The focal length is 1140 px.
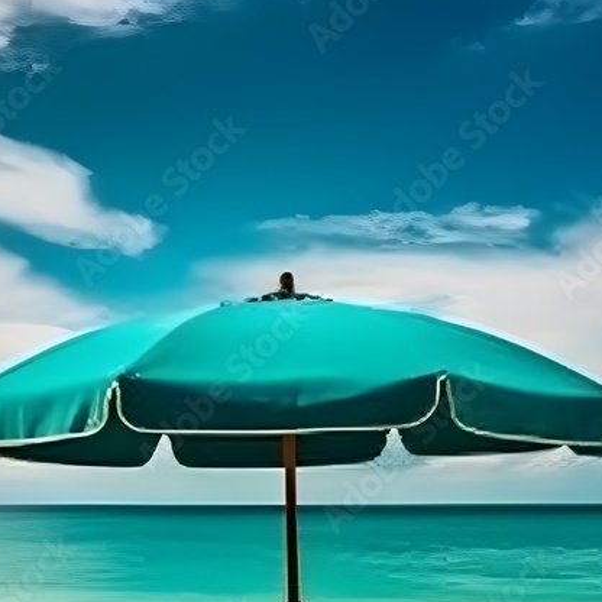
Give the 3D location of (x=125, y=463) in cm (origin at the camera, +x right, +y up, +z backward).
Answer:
(-80, -75, -516)

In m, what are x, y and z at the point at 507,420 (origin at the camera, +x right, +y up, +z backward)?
(0.61, -0.36, -3.39)

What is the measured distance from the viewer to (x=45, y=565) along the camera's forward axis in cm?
3764

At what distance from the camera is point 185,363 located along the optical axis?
3.51 m

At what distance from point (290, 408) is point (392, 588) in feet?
82.3

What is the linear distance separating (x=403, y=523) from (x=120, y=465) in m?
59.7

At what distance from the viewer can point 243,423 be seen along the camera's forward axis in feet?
10.7

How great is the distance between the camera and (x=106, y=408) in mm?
3307

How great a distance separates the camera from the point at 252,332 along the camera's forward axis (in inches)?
147

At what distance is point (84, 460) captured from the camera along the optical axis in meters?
5.17

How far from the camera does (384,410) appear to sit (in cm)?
330

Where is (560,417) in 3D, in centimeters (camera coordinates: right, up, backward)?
(80, -36, -351)

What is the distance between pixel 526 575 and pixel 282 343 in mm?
29289

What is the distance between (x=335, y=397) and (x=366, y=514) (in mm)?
70815

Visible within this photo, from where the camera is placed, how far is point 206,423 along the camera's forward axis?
3.26 m

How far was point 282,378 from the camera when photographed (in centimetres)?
339
